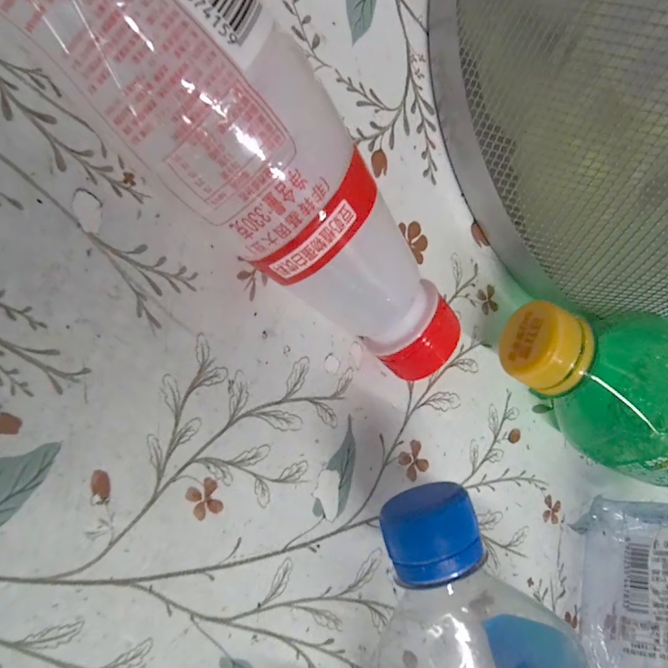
How much jaw opening does the yellow cap located at [545, 345] require in cm?
Roughly 3.3 cm
How wide is the blue cap located at [432, 536] from the gripper's point of view in cm?
Roughly 2.9 cm
Which is closer to where the photo was taken from, the blue cap located at [432, 536] or the green bottle?
The blue cap
please estimate depth for the yellow cap located at [545, 345]
Report lengths in cm.
Roughly 24.2 cm
